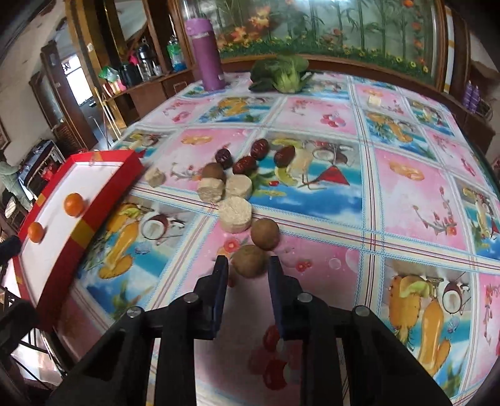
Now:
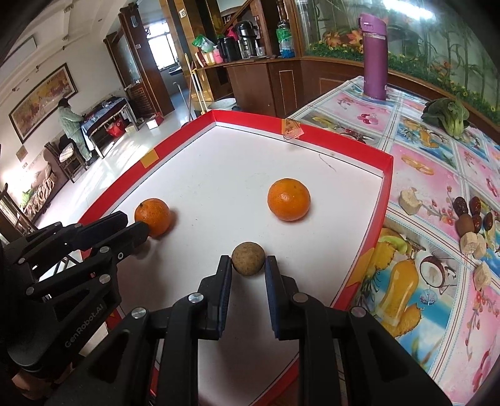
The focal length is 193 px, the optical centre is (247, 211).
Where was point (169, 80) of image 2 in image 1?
[90, 113]
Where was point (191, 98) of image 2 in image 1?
[107, 128]
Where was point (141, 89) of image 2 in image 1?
[66, 128]
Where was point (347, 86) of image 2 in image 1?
[187, 90]
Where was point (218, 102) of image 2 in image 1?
[130, 128]
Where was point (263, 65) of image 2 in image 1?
[159, 83]
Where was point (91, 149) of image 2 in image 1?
[30, 199]
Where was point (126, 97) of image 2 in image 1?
[53, 138]
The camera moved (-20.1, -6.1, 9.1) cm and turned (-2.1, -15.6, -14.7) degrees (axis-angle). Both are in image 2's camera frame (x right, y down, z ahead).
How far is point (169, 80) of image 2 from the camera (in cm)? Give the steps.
In image 1: (90, 113)
Lens distortion: too large to triangulate
Depth by eye ≈ 318.6 cm
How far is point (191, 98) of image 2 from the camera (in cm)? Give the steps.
In image 1: (107, 128)
Lens distortion: too large to triangulate
Depth by eye ≈ 189.6 cm
